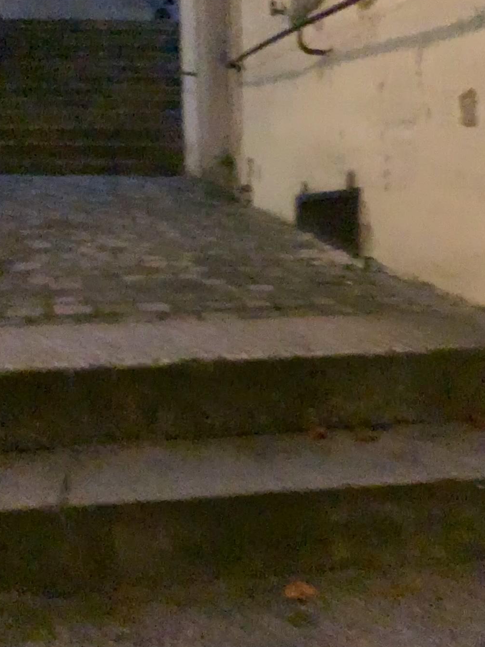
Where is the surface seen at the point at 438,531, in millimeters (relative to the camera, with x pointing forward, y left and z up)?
(1351, -348, -367)

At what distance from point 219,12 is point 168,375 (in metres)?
3.79

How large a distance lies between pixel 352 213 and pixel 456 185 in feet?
2.55

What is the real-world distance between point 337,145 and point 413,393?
4.96 ft

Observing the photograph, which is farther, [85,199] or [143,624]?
[85,199]

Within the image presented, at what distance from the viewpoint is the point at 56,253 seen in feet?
8.85

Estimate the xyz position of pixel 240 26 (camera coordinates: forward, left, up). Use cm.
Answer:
(434, 1, 165)

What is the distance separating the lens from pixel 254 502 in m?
1.30

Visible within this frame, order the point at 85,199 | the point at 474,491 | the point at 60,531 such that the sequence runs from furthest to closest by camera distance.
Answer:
1. the point at 85,199
2. the point at 474,491
3. the point at 60,531

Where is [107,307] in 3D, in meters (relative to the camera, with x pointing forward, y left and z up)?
(1.92, 0.33, 0.04)

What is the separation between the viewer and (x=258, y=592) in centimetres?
123

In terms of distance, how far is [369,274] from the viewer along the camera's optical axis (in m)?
2.44

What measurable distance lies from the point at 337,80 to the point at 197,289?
1184 millimetres

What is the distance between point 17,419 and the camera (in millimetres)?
1477

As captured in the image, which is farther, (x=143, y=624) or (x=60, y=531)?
(x=60, y=531)

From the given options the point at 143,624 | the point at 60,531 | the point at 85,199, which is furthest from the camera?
the point at 85,199

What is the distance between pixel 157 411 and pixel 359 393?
1.38ft

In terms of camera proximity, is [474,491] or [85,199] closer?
[474,491]

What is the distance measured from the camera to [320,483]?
1304 mm

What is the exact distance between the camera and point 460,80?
1990 mm

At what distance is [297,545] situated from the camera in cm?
130

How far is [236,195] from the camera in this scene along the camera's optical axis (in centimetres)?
437

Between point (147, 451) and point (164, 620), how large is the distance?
0.35 meters
